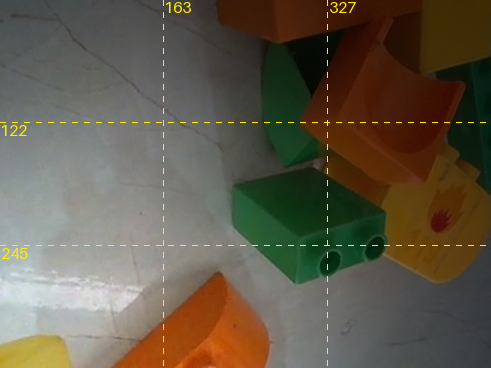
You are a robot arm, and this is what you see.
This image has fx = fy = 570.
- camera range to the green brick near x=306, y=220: 16 cm
